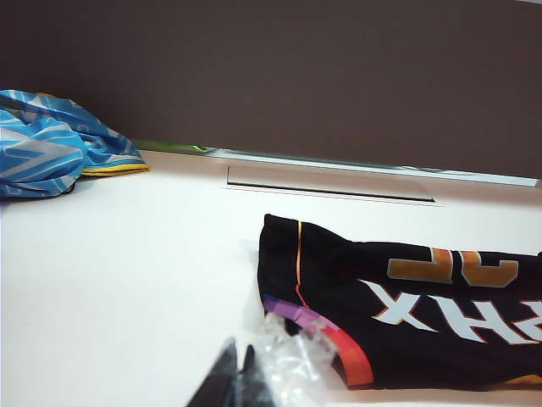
I want to know how far the surface at (419, 231) is from the surface at (425, 175). I need it in centimeters. Leave out the unit.
Answer:
28.9
Ranking the surface at (378, 114) and the surface at (250, 194) by distance from the camera, which comes out farther?
Answer:
surface at (378, 114)
At what distance from the camera does the surface at (186, 22) appear (centimeters)? Leave out the unit.
Answer:
64.2
How far from the camera would you say the surface at (149, 263) is (centimeters)? Leave out the unit.
Answer:
42.0
Camera distance of the surface at (150, 216) (centimeters)? Leave out the unit.
Answer:
51.5
Which is nearer to the camera, would you say: the surface at (419, 231) or the surface at (425, 175)?
Answer:
surface at (419, 231)
What's the 3D distance the surface at (149, 263) to the surface at (150, 216) (centimeters)? Leave out the unit.
Answer:
11.0
